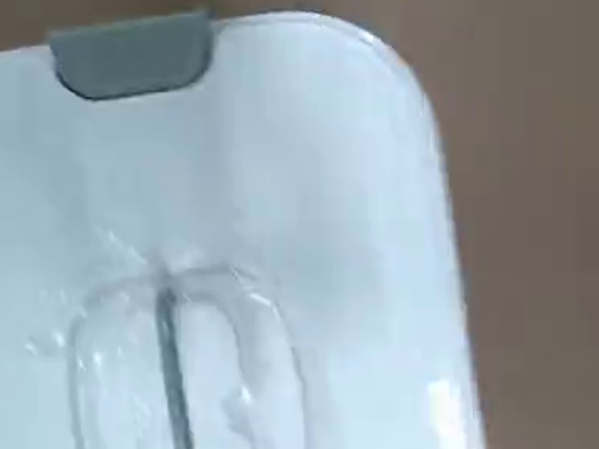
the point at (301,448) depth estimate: 26.4 centimeters
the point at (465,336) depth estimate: 25.6 centimeters
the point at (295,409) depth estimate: 26.6 centimeters
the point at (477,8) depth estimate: 33.6 centimeters
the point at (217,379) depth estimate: 27.0 centimeters
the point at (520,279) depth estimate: 32.9 centimeters
